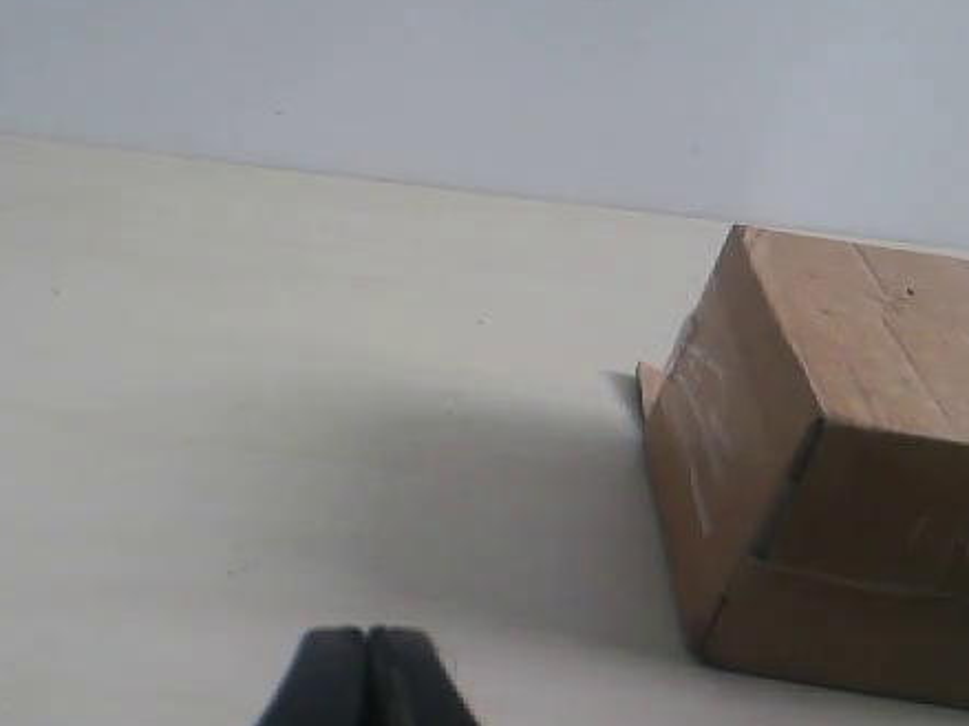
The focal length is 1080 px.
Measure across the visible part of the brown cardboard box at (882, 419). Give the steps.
Actual size ≈ 16.2 cm
Edge pixels: (842, 686), (908, 252)
Size in pixels = √((908 - 842)² + (686 - 252)²) = 439 px
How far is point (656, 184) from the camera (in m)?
0.676
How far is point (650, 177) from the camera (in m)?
0.674
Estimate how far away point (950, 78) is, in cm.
63.6
